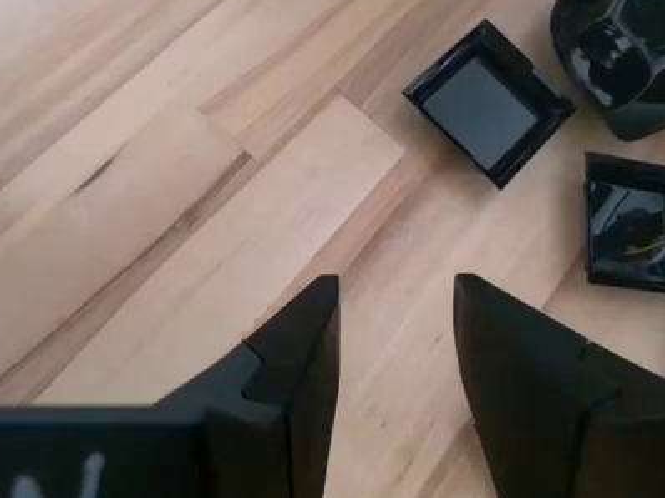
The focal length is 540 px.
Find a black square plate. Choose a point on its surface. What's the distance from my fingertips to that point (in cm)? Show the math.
Where the fingertips would meet: pixel (401, 303), depth ≈ 11.0 cm
Black square plate: pixel (483, 94), depth ≈ 25.6 cm
Forward = object depth - fingertip depth = 25.6 - 11.0 = 14.6 cm
Right of the fingertips ≈ 5.2 cm
Down from the fingertips ≈ -7.3 cm
Total distance = sqrt(forward^2 + right^2 + down^2) = sqrt(14.6^2 + 5.2^2 + (-7.3)^2) = 17.1 cm
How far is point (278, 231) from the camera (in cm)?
23.2
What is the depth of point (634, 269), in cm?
24.3
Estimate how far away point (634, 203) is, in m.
0.254
